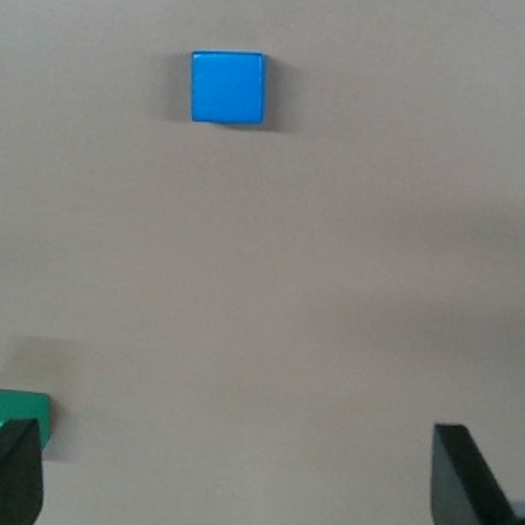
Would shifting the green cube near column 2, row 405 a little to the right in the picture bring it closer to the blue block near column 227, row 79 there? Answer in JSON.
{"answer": "yes"}
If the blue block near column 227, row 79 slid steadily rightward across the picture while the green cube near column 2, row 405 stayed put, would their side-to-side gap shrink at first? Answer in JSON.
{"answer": "no"}
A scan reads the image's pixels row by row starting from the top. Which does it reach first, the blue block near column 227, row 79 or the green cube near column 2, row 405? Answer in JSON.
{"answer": "the blue block"}
